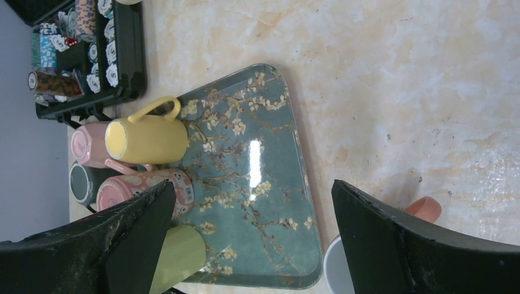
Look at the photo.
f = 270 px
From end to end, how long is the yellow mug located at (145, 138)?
approximately 11.8 centimeters

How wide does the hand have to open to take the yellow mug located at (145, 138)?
approximately 8.4 centimeters

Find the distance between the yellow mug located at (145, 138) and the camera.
approximately 38.4 centimeters

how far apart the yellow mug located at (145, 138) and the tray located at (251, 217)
approximately 19.3 centimeters

